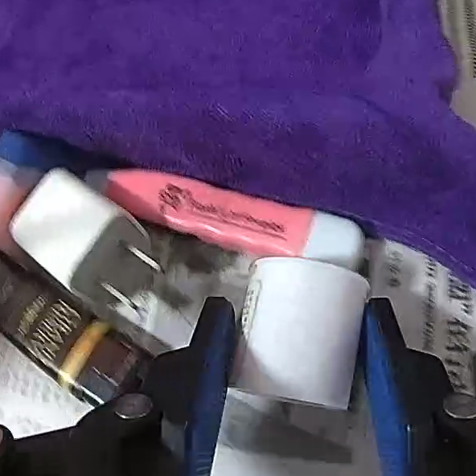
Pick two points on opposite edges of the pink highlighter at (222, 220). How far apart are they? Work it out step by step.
True size ≈ 1.5 cm
Edges: (217, 245), (230, 191)
Apparent size = sqrt((230 - 217)^2 + (245 - 191)^2) = 56 px
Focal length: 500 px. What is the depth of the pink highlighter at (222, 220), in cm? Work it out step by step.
Distance from the camera = focal length * true size / apparent size = 500 * 1.5 / 56 = 13.4 cm
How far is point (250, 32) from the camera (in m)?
0.18
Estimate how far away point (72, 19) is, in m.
0.20
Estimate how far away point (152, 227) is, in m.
0.15
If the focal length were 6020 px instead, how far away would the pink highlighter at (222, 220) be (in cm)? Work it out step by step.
Distance from the camera = focal length * true size / apparent size = 6020 * 1.5 / 56 = 161.2 cm
